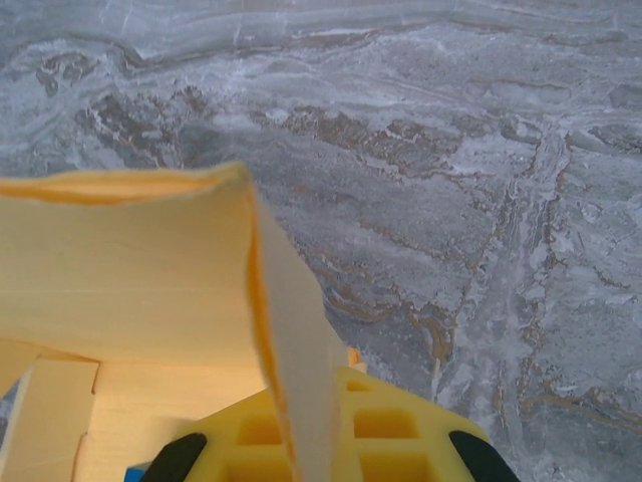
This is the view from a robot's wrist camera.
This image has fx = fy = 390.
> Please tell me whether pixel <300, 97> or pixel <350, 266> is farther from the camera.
pixel <300, 97>
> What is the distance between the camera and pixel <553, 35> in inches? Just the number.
11.4
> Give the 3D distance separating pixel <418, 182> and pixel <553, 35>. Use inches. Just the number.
6.5
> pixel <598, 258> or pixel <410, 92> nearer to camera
pixel <598, 258>
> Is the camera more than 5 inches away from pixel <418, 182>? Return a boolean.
true
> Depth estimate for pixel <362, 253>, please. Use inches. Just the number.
9.2
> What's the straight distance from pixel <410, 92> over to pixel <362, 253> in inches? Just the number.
5.1
